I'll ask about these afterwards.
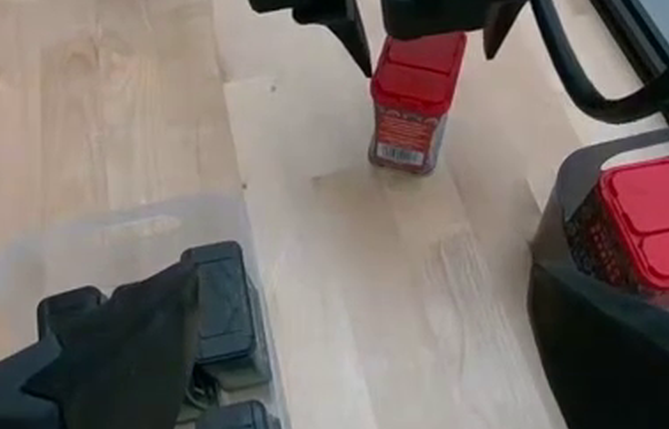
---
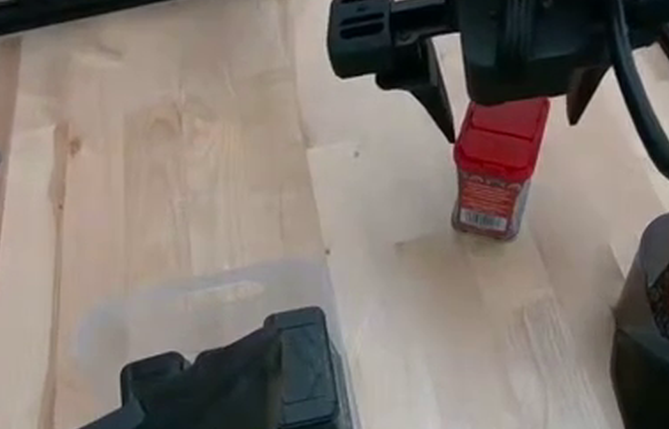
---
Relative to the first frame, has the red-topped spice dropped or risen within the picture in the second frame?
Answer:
dropped
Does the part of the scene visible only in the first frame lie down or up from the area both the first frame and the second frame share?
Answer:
down
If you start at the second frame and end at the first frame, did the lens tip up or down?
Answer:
down
